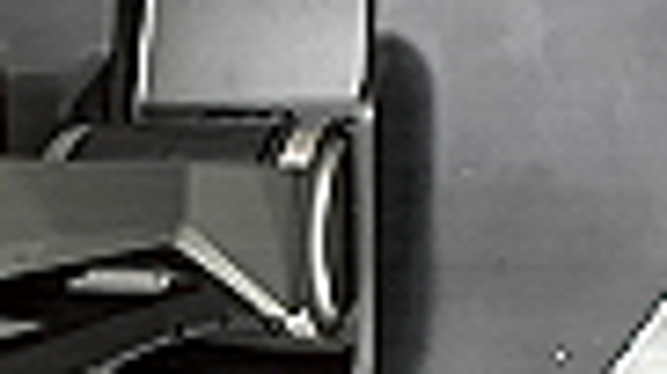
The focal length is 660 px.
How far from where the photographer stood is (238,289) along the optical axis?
0.286 m

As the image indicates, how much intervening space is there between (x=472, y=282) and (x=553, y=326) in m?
0.049

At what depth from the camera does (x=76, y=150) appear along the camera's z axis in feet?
1.218

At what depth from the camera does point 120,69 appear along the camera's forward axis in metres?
0.478

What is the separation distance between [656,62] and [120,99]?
0.347 meters

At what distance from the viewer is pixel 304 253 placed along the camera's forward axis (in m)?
0.323

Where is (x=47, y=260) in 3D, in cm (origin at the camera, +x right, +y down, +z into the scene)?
(-7.7, 2.0, 17.9)

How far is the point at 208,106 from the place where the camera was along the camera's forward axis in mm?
478

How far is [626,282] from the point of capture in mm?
354

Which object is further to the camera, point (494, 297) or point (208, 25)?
point (208, 25)

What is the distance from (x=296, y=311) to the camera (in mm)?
324

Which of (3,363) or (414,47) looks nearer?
(3,363)

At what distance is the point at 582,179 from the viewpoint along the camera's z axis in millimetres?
362

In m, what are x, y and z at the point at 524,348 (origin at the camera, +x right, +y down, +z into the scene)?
(0.106, 0.090, 0.365)

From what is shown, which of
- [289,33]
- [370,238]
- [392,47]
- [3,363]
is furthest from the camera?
[289,33]

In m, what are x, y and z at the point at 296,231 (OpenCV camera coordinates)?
(-0.018, 0.021, 0.318)

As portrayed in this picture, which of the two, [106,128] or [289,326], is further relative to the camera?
[106,128]

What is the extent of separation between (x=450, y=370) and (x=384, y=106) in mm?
157

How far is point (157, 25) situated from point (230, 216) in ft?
0.901

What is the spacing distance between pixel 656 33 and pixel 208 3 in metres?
0.298

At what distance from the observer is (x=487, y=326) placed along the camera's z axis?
1.214 feet

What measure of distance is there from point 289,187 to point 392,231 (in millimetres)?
94

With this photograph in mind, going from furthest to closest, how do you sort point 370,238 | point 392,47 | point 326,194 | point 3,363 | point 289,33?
point 289,33 > point 392,47 > point 370,238 > point 326,194 > point 3,363
